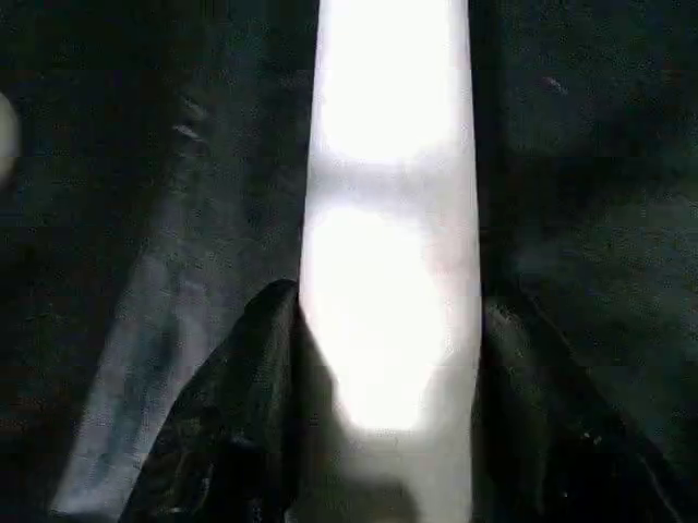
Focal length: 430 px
From the viewpoint of this photo, the inner white leg near (x=393, y=218) is nine centimetres away.
The camera is separated from the spot at (x=614, y=477) by six centimetres.
In camera coordinates, the spot at (x=387, y=404) has a depth of eight centimetres.
In this image, the depth of the spot at (x=331, y=110) is roughly ten centimetres.
